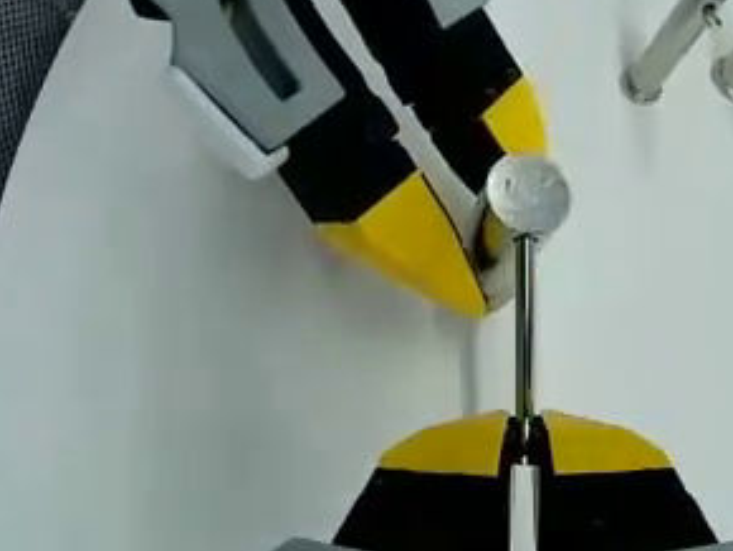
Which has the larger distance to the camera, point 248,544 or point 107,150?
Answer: Point 107,150 lies farther out.
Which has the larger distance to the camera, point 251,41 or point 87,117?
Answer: Point 87,117 lies farther out.
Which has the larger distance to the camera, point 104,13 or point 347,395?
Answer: Point 104,13 lies farther out.
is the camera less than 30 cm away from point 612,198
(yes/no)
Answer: yes
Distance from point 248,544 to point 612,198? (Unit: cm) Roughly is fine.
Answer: 17 cm or so.
